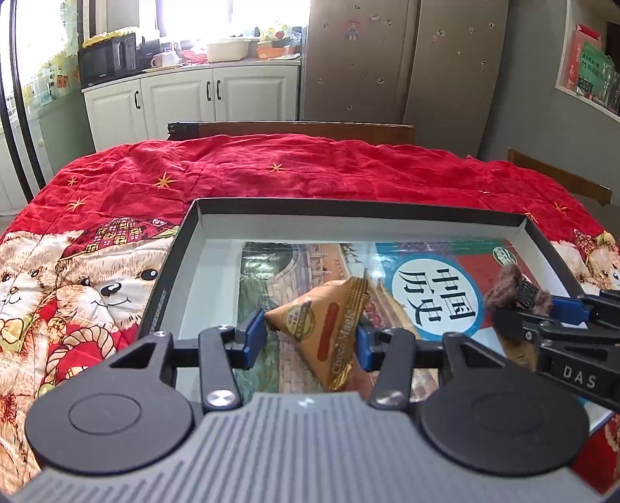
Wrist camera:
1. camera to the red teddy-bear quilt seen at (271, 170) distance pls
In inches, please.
12.6 in
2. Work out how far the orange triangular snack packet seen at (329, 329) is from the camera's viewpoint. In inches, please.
5.2 in
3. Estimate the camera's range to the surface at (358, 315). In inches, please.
5.1 in
